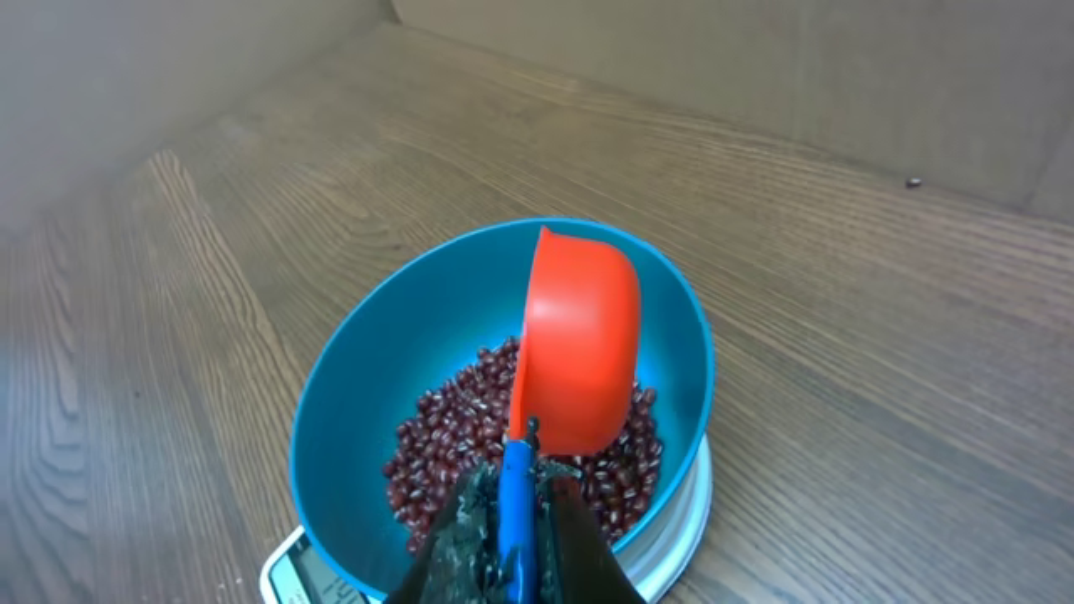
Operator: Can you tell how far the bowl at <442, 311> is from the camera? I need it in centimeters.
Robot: 28 centimeters
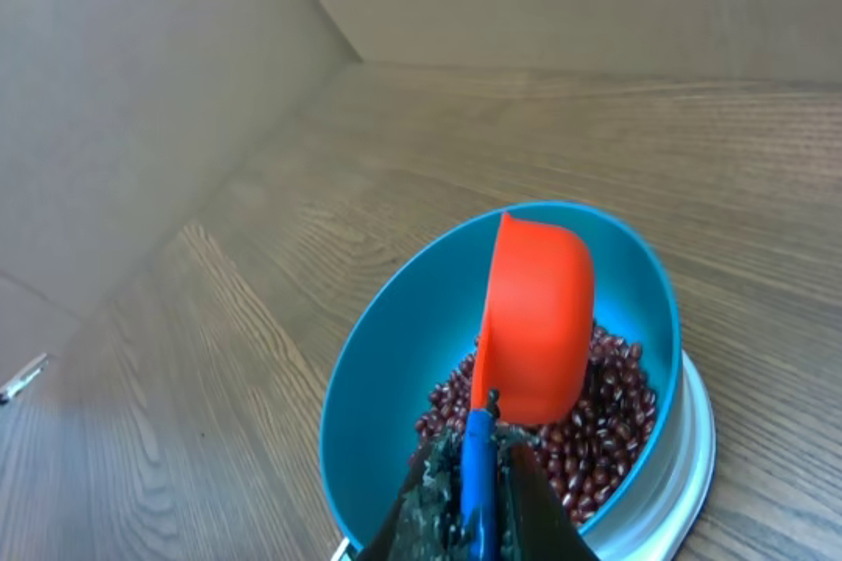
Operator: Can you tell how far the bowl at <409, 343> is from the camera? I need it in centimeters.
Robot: 28 centimeters
